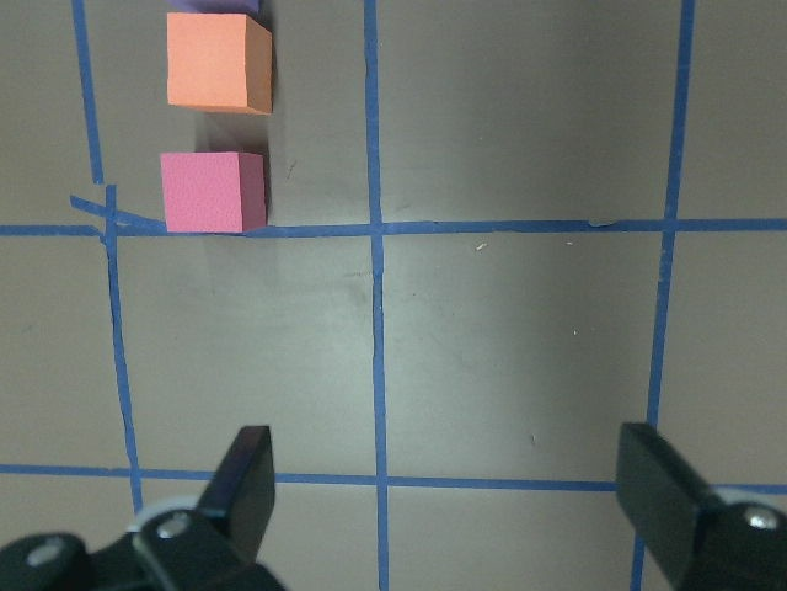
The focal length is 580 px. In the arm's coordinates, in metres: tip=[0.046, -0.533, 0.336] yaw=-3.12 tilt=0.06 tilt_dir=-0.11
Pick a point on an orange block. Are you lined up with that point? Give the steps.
Orange block: at (219, 54)
Spot straight below the gripper: (449, 261)
Offset right in the picture ≈ -0.161 m
Offset up in the picture ≈ 0.158 m
Picture right, in the arm's axes = (cos(yaw), sin(yaw)) = (cos(-3.12), sin(-3.12)) = (-1.000, -0.022)
Picture up, in the arm's axes = (-sin(yaw), cos(yaw)) = (0.022, -1.000)
Move = offset right * picture right + offset up * picture up = -0.161 * (-1.000, -0.022) + 0.158 * (0.022, -1.000) = (0.164, -0.154) m
New position = tip + move = (0.046, -0.533) + (0.164, -0.154) = (0.210, -0.687) m
Length of the move = sqrt(0.164^2 + (-0.154)^2) = 0.225 m
Lined up (within 0.02 m)? 0.225 >= 0.02, so no
